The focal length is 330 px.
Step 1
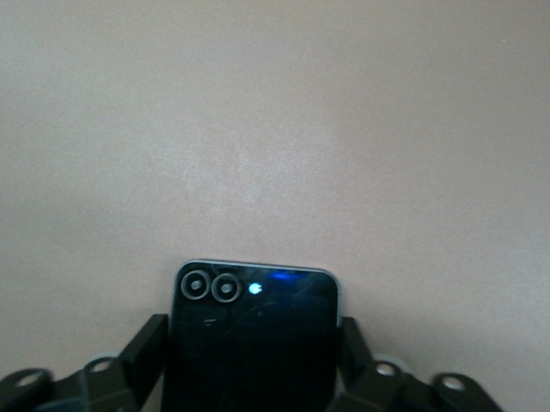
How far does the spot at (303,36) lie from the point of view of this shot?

6.8 inches

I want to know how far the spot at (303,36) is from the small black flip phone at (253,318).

5.6 inches

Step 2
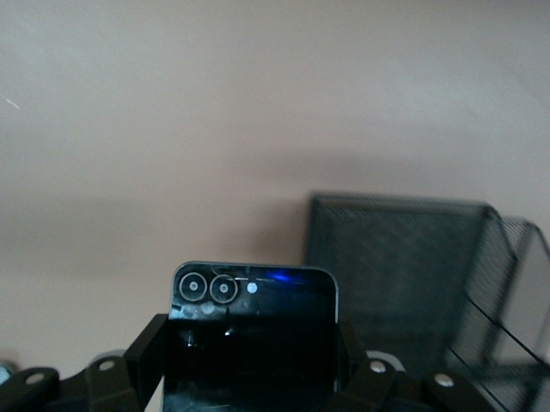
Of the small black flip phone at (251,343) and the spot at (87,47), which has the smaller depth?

the small black flip phone at (251,343)

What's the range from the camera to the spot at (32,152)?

13.2 inches

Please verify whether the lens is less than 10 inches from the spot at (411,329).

no

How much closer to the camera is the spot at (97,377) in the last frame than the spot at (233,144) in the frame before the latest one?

2.4 inches

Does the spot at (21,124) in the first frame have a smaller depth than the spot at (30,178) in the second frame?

yes

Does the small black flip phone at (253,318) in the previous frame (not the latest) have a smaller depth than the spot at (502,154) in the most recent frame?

yes

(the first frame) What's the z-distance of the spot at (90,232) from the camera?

6.4 inches

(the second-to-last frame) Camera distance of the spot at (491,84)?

6.4 inches

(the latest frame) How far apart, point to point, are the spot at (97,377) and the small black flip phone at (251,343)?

2.4 inches

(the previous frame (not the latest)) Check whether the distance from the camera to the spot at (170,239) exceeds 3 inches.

yes

